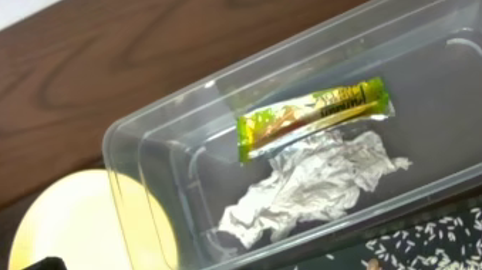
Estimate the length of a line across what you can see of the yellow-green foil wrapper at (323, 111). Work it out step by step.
True span: about 13.4 cm
Edges: (238, 139), (387, 92)
Span in the image = sqrt((387 - 238)^2 + (139 - 92)^2) = 156 px
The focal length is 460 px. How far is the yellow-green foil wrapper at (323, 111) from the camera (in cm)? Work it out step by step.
Depth = focal length * true span / span in the image = 460 * 13.4 / 156 = 39.5 cm
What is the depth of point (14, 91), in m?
0.520
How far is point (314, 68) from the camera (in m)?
0.396
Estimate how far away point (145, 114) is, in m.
0.350
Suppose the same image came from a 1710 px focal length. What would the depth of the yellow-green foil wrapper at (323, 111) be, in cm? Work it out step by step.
Depth = focal length * true span / span in the image = 1710 * 13.4 / 156 = 146.9 cm
